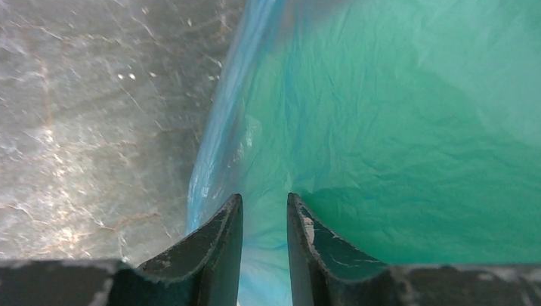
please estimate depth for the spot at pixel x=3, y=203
Approximately 20.1 cm.
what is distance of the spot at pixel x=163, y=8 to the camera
The depth is 22.6 cm.
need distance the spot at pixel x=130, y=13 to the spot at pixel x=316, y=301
Roughly 22.4 cm.
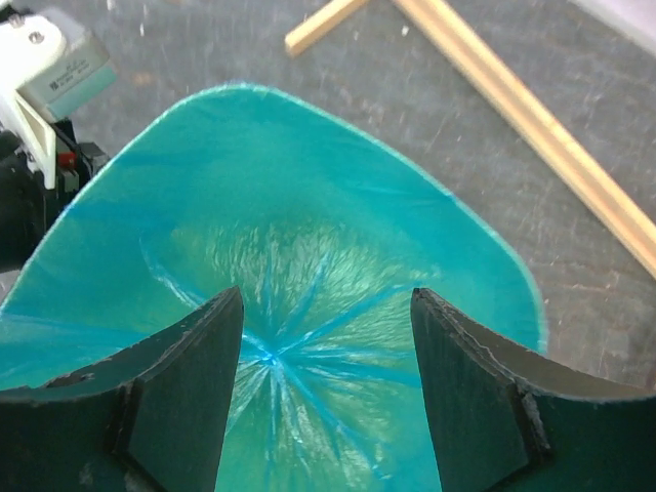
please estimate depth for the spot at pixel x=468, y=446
Approximately 8.8 cm.
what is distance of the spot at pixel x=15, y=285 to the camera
The depth is 18.4 cm.
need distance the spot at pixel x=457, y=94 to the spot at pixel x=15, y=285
Roughly 44.2 cm.
